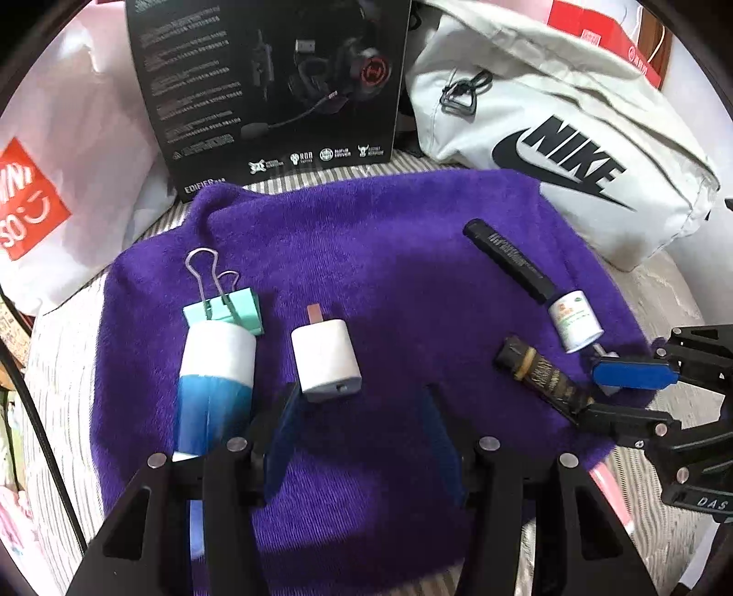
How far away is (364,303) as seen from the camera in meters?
0.162

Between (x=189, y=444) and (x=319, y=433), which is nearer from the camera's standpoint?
(x=189, y=444)

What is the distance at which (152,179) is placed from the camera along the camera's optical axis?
17.4cm

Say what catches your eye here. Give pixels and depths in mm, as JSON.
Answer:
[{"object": "blue-and-white tube", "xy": [216, 381], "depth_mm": 103}, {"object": "small white bottle", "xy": [575, 321], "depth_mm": 135}, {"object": "white Nike bag", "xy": [564, 138], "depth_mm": 152}, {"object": "purple towel", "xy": [367, 257], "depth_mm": 178}, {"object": "black stick", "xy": [509, 259], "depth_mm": 173}, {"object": "black headset box", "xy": [270, 87], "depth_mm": 151}]

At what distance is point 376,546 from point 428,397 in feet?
0.253

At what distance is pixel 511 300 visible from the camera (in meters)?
0.168

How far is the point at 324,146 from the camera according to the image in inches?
8.50

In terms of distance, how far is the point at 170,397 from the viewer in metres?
0.126

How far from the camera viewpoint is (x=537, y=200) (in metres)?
0.182

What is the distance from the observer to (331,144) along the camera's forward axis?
0.215 meters

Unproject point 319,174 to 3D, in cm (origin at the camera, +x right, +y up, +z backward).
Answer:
(-4.1, 13.2, -23.4)

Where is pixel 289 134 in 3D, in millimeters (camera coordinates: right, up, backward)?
(-62, 155, -195)

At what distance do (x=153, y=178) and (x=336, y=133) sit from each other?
16.9cm

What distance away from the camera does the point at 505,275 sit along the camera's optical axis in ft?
0.582

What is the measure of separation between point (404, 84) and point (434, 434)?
281 mm

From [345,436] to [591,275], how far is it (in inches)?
7.84

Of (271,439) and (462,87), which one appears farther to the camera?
(462,87)

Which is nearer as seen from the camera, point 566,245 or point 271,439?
point 271,439
